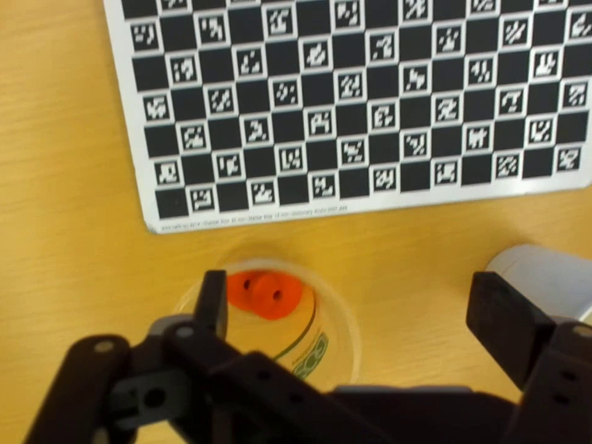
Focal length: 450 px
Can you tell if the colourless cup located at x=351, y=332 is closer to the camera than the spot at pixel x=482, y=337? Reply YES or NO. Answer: NO
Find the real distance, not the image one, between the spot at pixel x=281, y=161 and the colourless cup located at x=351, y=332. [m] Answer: Around 0.136 m
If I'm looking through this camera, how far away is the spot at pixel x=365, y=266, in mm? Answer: Around 323 mm
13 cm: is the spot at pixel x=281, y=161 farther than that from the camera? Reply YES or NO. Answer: YES
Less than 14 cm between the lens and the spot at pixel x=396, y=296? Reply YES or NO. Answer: NO
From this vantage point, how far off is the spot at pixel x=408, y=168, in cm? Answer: Around 30.1 cm
